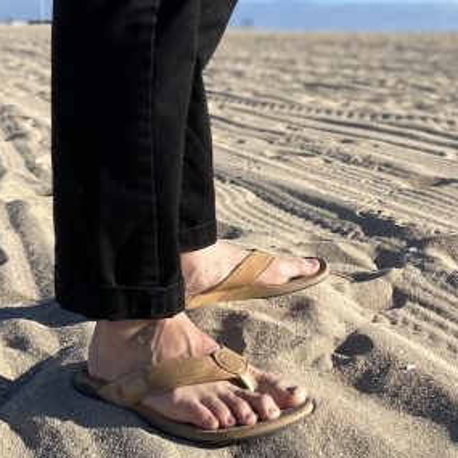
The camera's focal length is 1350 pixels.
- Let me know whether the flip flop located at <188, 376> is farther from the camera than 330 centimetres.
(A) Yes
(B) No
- (B) No
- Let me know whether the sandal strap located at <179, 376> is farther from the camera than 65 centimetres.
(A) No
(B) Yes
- (B) Yes
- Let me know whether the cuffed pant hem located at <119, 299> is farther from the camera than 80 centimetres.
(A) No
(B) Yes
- (B) Yes
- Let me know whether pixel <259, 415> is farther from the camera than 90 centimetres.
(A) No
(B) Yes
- (B) Yes
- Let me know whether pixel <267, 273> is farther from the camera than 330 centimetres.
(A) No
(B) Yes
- (A) No
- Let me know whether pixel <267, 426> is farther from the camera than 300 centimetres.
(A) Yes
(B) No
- (B) No
